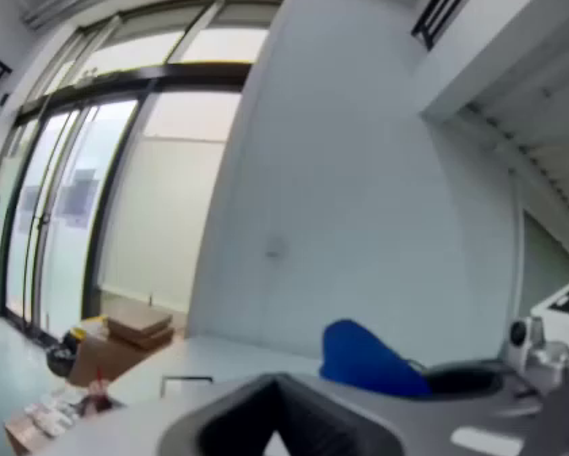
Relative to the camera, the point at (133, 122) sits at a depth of 137.7 centimeters.
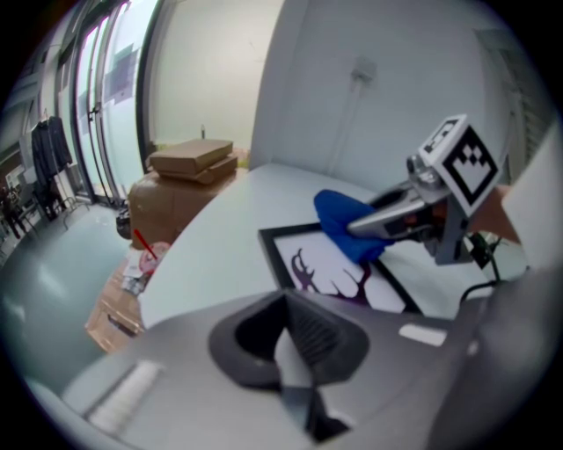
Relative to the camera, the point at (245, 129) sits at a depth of 69.0 centimeters.
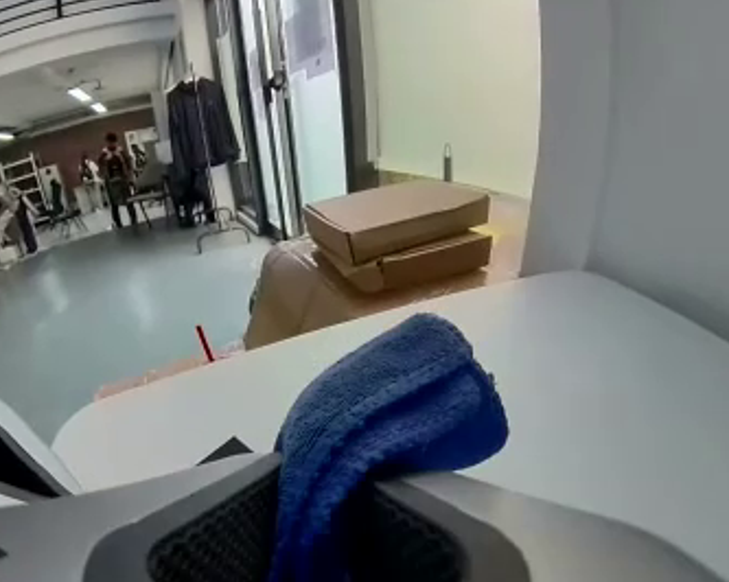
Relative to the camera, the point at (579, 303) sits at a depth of 33.4 centimeters.
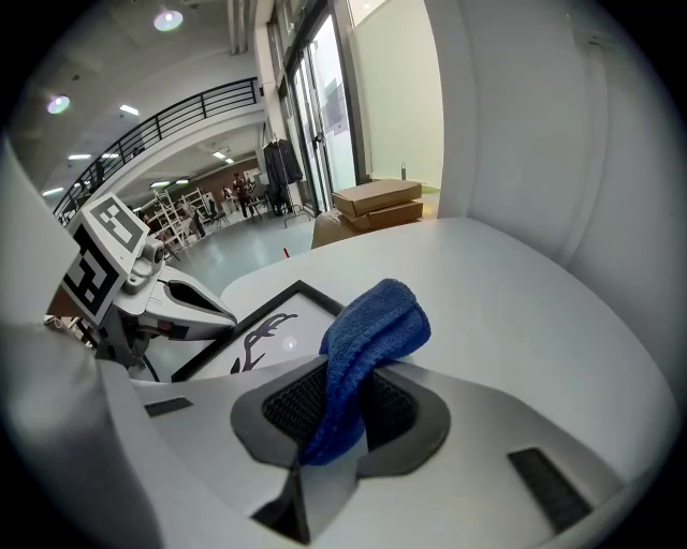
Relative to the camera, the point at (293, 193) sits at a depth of 298.2 centimeters.
